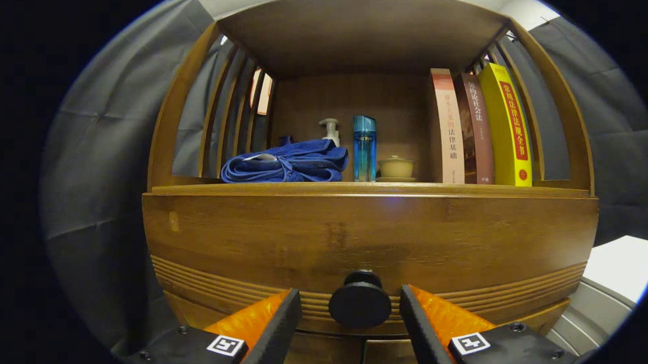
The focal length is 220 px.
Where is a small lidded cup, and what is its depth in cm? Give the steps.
Pixel: (395, 167)
Edge pixels: (380, 168), (413, 168)
Size in the image = 413 - 380 = 33 px
Actual size ≈ 8.1 cm
Depth = focal length * actual size / size in the image = 220 * 8.1 / 33 = 54.0 cm
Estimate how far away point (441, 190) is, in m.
0.171
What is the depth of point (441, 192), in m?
0.171
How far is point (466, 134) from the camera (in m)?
0.390
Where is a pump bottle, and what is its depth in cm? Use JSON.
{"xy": [331, 131], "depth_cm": 54.2}
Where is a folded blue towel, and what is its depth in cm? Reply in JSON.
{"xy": [287, 163], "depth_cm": 31.2}
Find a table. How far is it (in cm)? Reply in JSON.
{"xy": [370, 188], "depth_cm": 17.7}
